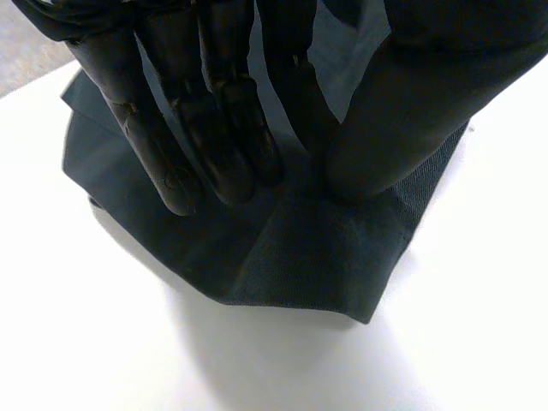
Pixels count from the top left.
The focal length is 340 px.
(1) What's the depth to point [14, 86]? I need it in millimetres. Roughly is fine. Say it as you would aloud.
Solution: Five hundred sixty-nine millimetres
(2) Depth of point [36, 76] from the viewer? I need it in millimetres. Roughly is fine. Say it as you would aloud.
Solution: Five hundred eighty-two millimetres
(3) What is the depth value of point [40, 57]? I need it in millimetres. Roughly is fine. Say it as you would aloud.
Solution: Five hundred seventy-six millimetres
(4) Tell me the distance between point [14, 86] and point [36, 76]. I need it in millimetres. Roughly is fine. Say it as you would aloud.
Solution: Thirty-eight millimetres
